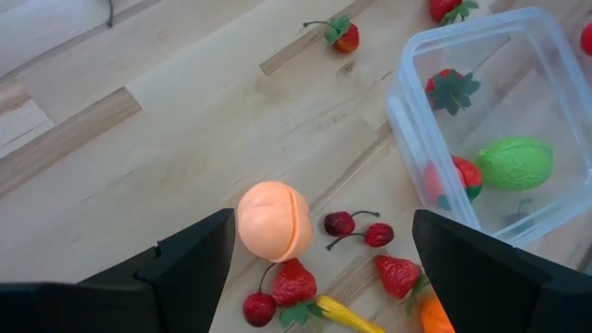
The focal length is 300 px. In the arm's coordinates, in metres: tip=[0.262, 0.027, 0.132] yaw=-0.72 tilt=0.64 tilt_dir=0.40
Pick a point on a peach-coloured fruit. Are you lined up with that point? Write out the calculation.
Peach-coloured fruit: at (273, 220)
Where the gripper would land if it went straight down: (273, 228)
Error right in the picture ≈ 0.000 m
Error up in the picture ≈ 0.005 m
Picture right, in the arm's axes = (cos(yaw), sin(yaw)) = (cos(-0.72), sin(-0.72)) = (0.752, -0.659)
Picture up, in the arm's axes = (-sin(yaw), cos(yaw)) = (0.659, 0.752)
Move = error right · picture right + error up · picture up = 0.000 · (0.752, -0.659) + 0.005 · (0.659, 0.752) = (0.003, 0.004) m
New position = tip + move = (0.262, 0.027) + (0.003, 0.004) = (0.265, 0.031) m
Length of the move = √(0.003² + 0.004²) = 0.005 m
Lined up (within 0.02 m)? 0.005 < 0.02, so yes
